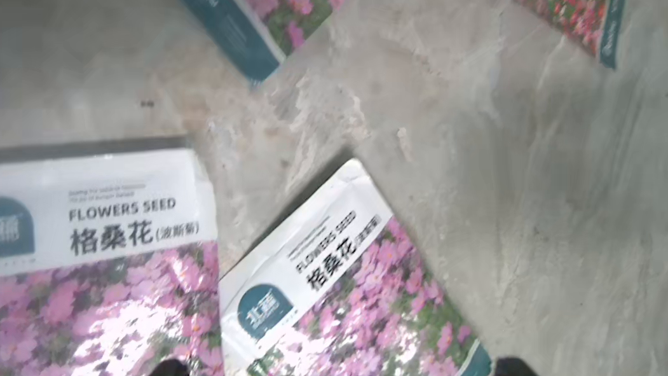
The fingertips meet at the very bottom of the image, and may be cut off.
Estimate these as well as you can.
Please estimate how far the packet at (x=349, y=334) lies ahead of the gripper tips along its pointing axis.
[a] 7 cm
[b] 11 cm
[b]
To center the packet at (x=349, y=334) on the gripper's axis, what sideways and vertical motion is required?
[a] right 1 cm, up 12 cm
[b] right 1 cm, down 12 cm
[b]
